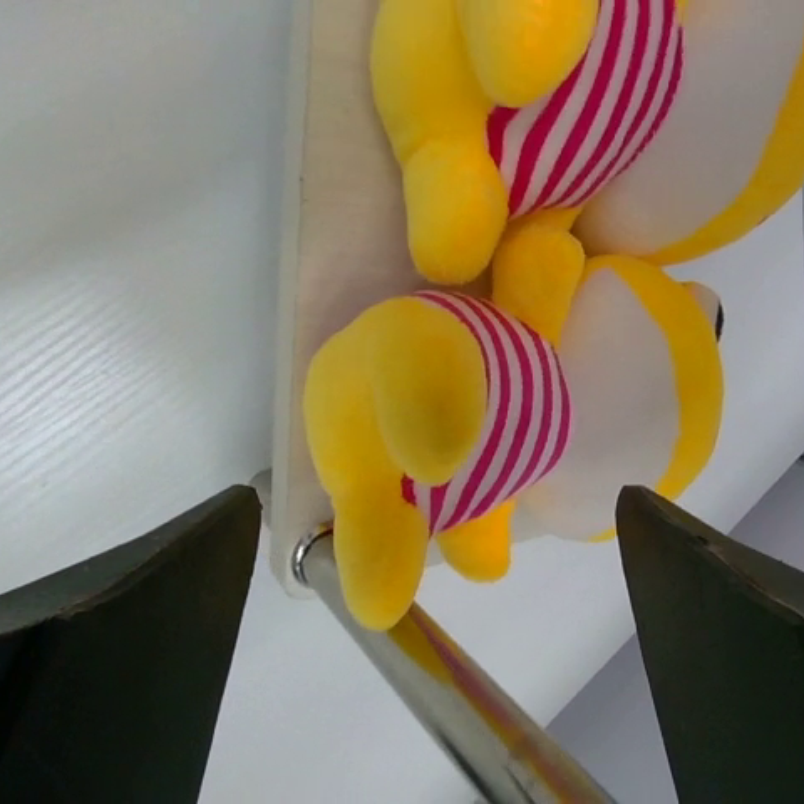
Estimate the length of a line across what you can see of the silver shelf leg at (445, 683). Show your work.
Actual size ≈ 2.2 cm
Endpoints: (416, 714), (470, 659)
Apparent size = √((470 - 416)² + (714 - 659)²) = 77 px
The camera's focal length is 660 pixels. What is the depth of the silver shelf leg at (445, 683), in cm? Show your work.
Depth = focal length × actual size / apparent size = 660 × 2.2 / 77 = 18.9 cm
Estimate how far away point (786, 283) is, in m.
0.540
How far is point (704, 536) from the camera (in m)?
0.109
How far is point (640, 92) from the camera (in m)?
0.199
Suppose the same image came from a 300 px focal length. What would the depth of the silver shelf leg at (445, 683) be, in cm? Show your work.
Depth = focal length × actual size / apparent size = 300 × 2.2 / 77 = 8.6 cm
